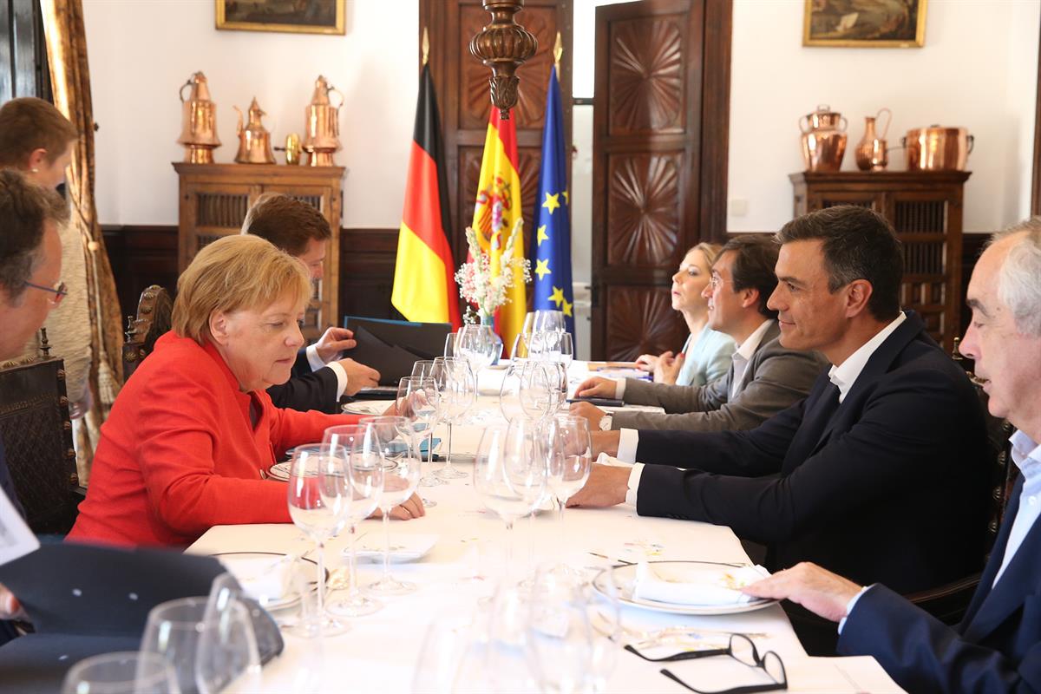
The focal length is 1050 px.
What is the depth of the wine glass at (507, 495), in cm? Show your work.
Edges: (515, 419), (514, 579)
Actual size ≈ 21.7 cm
Size in the image = √((515 − 514)² + (579 − 419)²) = 160 px
Distance = focal length × actual size / size in the image = 1050 × 21.7 / 160 = 142.4 cm
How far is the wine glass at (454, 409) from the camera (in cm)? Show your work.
Edges: (452, 357), (460, 477)
Actual size ≈ 25.7 cm
Size in the image = √((460 − 452)² + (477 − 357)²) = 120 px
Distance = focal length × actual size / size in the image = 1050 × 25.7 / 120 = 224.9 cm
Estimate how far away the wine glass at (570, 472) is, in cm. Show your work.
Edges: (560, 412), (560, 519)
Actual size ≈ 15.2 cm
Size in the image = 519 − 412 = 107 px
Distance = focal length × actual size / size in the image = 1050 × 15.2 / 107 = 149.2 cm
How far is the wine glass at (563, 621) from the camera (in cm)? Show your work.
Edges: (560, 565), (559, 693)
Actual size ≈ 10.4 cm
Size in the image = √((560 − 559)² + (693 − 565)²) = 128 px
Distance = focal length × actual size / size in the image = 1050 × 10.4 / 128 = 85.3 cm
